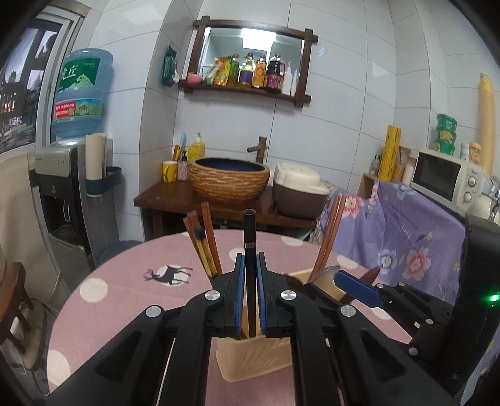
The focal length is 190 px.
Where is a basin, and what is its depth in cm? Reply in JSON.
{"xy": [224, 179], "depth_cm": 72.6}
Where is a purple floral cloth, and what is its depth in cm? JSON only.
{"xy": [398, 231], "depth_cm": 75.4}
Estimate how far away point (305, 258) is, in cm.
51.0
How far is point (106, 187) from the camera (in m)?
0.583
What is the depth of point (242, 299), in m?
0.079
